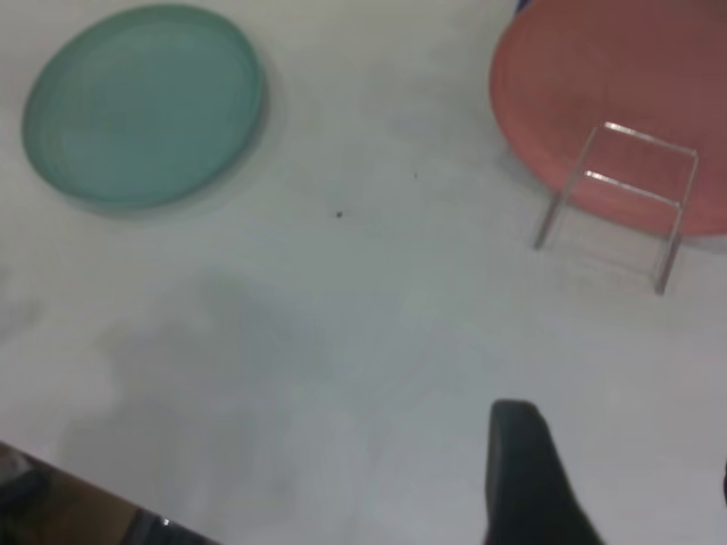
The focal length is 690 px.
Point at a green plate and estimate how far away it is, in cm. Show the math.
Position in the image: (142, 102)
Endpoints: (41, 177), (246, 40)
Apparent span = sqrt((246 - 41)^2 + (177 - 40)^2) = 247 px
Actual span: about 20.2 cm
Distance = focal length * actual span / apparent span = 690 * 20.2 / 247 = 56.4 cm
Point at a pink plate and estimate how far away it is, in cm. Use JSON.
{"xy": [613, 80], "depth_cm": 47.0}
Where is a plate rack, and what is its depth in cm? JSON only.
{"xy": [632, 186], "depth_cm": 47.3}
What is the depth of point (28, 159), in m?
0.560
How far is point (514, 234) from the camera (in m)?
0.493
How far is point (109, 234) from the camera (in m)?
0.544
